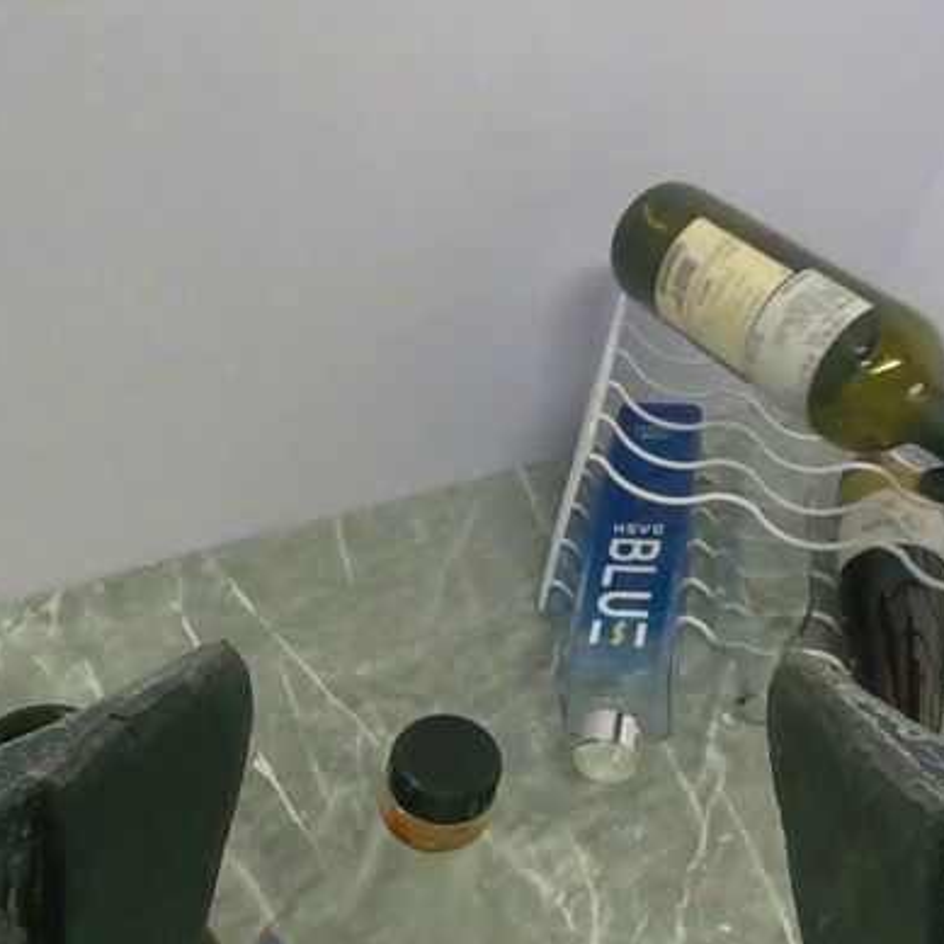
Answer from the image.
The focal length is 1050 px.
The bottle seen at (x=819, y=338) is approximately 2.7 inches in width.
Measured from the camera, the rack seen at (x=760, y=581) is 28.5 inches away.
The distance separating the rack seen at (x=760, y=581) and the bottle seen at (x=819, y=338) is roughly 10.5 inches.
